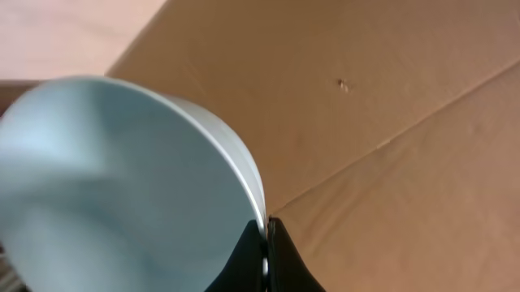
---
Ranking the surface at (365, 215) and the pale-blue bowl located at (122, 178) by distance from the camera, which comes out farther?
surface at (365, 215)
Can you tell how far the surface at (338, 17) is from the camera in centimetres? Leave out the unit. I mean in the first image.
37.0
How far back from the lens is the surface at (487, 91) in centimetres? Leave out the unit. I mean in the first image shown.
34.8
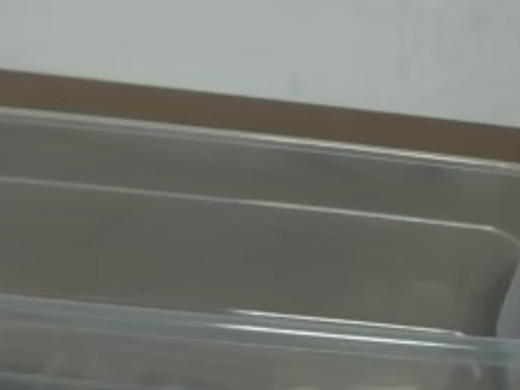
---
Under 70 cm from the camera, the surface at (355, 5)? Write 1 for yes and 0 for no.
1
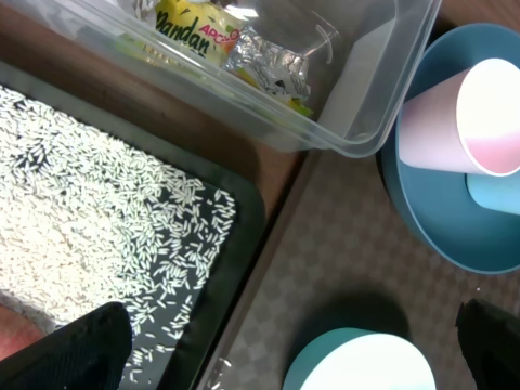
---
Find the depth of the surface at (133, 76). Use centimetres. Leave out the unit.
24.2
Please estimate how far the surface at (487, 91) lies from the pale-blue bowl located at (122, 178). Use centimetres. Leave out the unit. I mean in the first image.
44.2
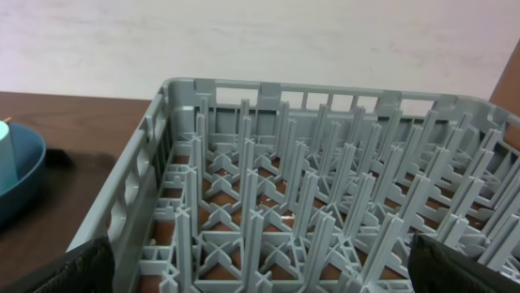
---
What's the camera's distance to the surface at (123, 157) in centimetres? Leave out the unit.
24.9
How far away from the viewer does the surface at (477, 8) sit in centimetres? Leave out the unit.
54.9
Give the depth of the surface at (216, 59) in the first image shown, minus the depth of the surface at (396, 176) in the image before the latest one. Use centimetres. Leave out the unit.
17.9
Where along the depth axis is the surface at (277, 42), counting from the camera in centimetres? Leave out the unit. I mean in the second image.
59.8
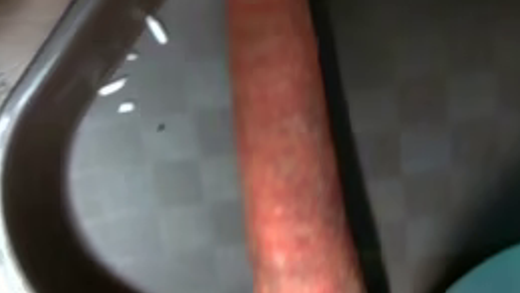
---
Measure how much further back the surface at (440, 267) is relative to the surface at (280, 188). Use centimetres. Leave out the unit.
3.5
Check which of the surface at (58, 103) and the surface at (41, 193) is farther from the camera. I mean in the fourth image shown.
surface at (58, 103)
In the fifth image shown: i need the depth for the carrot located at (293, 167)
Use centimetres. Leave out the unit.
14.1
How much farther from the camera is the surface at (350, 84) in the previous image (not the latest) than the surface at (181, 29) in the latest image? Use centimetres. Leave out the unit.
45.5
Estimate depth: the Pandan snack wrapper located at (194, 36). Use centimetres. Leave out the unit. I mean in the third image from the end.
23.8
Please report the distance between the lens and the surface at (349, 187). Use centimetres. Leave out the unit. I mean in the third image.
28.3
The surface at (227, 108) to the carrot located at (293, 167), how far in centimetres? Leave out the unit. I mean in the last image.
2.7
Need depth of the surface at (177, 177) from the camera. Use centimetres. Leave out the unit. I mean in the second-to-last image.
36.5
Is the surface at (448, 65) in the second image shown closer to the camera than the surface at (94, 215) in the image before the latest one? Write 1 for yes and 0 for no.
0
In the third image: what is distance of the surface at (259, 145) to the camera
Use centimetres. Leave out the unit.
26.6
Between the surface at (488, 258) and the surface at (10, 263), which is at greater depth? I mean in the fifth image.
surface at (488, 258)
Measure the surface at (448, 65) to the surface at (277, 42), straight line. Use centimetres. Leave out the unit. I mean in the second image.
14.0
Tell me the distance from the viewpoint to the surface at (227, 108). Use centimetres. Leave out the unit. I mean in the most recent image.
15.8
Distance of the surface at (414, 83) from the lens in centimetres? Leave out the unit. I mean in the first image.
36.6
